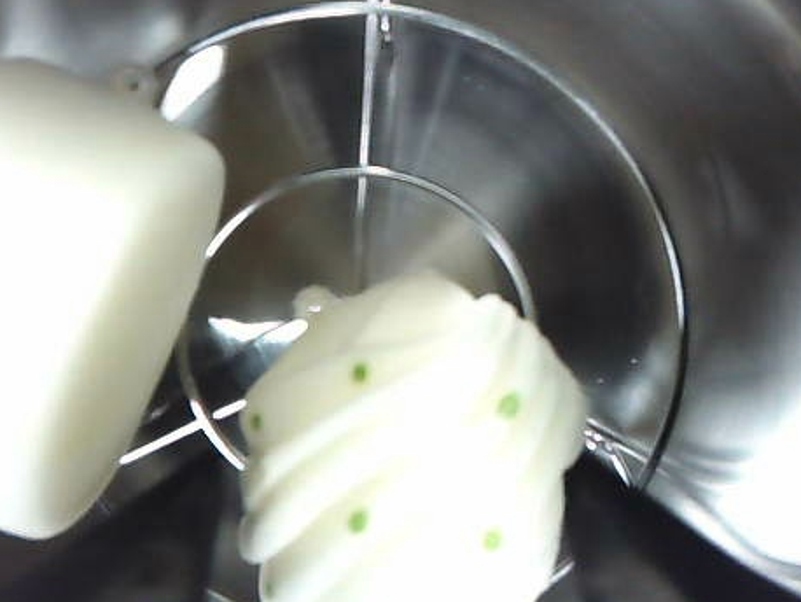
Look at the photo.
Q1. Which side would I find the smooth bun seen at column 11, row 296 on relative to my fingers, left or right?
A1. Left

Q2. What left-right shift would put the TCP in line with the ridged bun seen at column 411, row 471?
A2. 0.2 cm right

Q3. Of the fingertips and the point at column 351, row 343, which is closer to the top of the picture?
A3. The point at column 351, row 343

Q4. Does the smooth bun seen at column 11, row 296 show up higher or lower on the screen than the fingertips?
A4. Higher

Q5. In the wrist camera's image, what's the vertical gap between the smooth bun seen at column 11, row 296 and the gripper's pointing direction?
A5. 3.9 cm up

